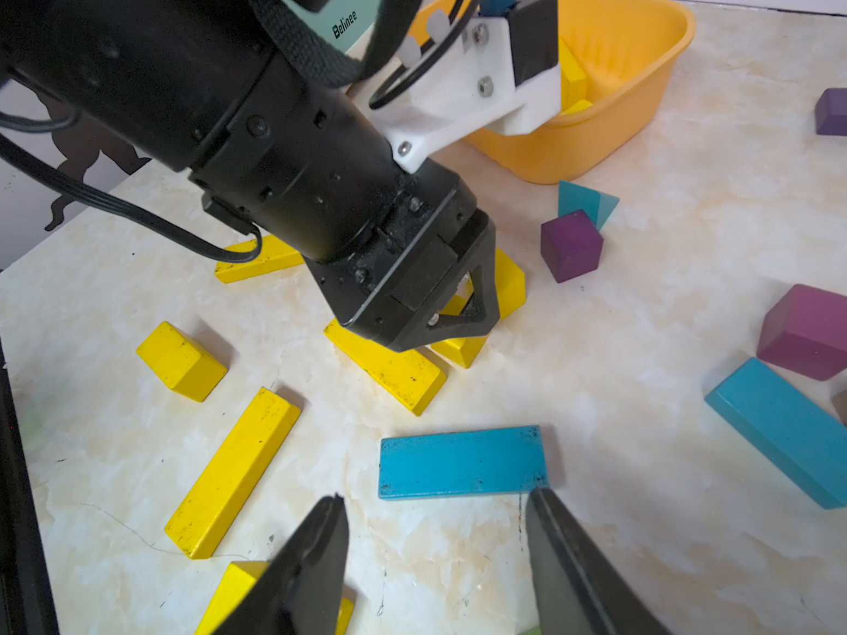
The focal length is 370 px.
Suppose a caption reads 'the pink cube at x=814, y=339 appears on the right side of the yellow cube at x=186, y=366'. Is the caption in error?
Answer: No
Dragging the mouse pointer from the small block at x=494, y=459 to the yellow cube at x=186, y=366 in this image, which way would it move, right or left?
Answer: Left
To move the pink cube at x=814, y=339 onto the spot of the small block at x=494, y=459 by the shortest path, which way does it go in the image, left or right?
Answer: Left
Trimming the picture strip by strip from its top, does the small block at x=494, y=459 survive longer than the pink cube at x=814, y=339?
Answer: Yes
